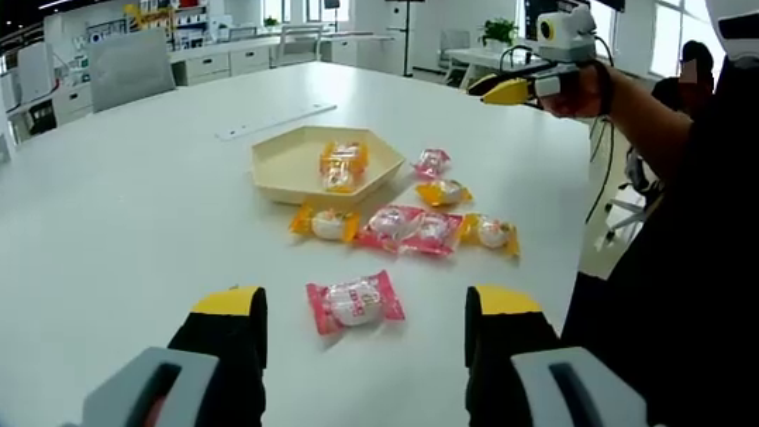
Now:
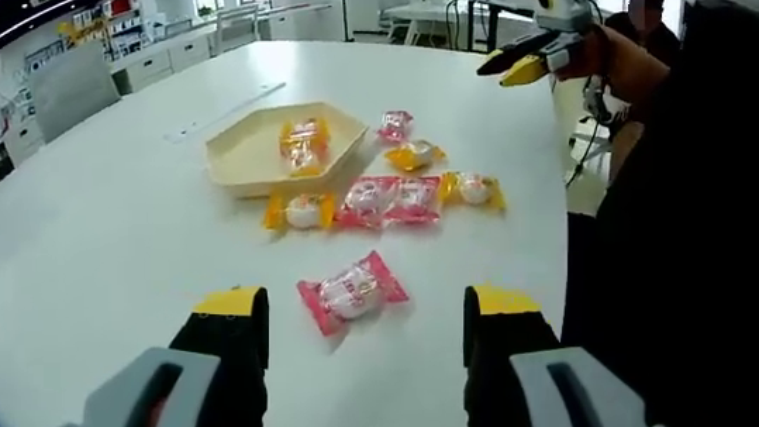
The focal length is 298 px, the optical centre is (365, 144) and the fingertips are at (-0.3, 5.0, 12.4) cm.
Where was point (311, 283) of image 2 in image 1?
[320, 287]
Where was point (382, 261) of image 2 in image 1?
[389, 280]
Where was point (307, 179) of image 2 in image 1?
[339, 196]
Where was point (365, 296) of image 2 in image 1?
[366, 307]
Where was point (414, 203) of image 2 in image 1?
[432, 235]
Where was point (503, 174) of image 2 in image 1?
[521, 222]
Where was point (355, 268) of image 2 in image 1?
[362, 281]
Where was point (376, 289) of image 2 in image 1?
[378, 303]
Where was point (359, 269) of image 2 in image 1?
[366, 283]
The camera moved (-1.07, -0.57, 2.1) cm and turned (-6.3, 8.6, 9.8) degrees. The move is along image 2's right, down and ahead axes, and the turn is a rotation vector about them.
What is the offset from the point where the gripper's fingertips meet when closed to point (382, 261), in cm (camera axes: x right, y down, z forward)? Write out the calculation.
Same point in image 1: (389, 280)
Lens distortion: too large to triangulate
Depth: about 21.5 cm
Right of the camera: about 1.3 cm
Down from the camera: about 8.9 cm
From the fingertips = (right, down, depth) - fingertips = (1.3, 8.9, 21.5) - (-0.3, 5.0, 12.4) = (1.6, 3.9, 9.1) cm
Would the fingertips close on that exact spot? no
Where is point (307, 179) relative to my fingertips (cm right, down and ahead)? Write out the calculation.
Same point in image 1: (339, 196)
Lens distortion: small
With the camera's turn undone = (339, 196) rotated by (6.3, -8.6, -9.8) degrees = (300, 171)
Disparity in y = 171 - 179 = -8 px, too small to triangulate
Depth: about 28.6 cm
Right of the camera = (x - centre x) * depth / focal length = (307 - 365) * 28.6 / 298 = -5.6 cm
Down from the camera = (y - centre y) * depth / focal length = (179 - 144) * 28.6 / 298 = 3.4 cm
From the fingertips = (right, down, depth) - fingertips = (-5.6, 3.4, 28.6) - (-0.3, 5.0, 12.4) = (-5.3, -1.6, 16.2) cm
Would the fingertips close on that exact spot? no
